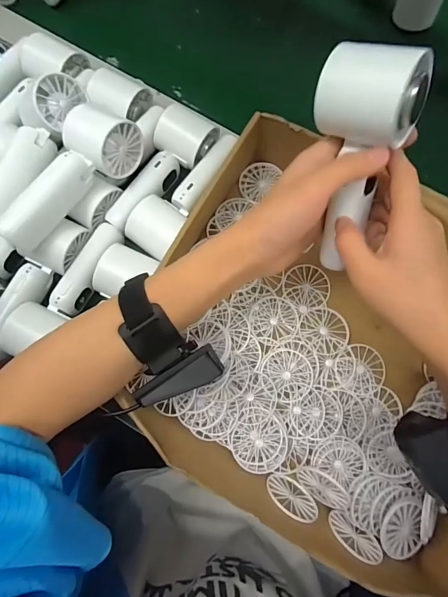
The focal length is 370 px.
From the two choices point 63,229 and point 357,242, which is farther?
point 63,229

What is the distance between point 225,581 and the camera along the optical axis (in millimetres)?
286

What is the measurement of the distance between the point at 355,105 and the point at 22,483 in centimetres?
28.6

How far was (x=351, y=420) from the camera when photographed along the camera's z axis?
0.367 m

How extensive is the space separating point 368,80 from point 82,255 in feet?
0.938

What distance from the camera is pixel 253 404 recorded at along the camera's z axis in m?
0.355

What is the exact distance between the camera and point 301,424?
1.168 feet

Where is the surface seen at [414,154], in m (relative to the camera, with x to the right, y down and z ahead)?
(0.325, -0.246, 0.637)

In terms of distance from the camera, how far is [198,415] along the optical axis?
0.354m

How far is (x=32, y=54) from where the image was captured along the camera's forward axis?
417 mm

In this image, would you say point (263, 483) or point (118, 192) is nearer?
point (263, 483)

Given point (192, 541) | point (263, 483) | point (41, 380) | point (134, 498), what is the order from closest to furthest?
1. point (41, 380)
2. point (263, 483)
3. point (192, 541)
4. point (134, 498)

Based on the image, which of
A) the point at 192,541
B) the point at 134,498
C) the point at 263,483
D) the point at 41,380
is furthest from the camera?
the point at 134,498

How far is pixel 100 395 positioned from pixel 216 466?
0.128 metres

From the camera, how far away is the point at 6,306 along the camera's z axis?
35.9cm

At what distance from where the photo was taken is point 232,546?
13.83 inches

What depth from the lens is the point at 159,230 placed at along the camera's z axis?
0.387 metres

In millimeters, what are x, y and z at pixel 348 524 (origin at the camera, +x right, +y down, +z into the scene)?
(115, 208, 344)

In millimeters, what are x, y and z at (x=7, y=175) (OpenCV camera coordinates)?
(-203, -116, 350)

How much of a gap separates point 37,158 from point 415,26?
0.499m

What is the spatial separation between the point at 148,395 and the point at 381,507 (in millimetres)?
238

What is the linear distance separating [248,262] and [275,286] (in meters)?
0.136
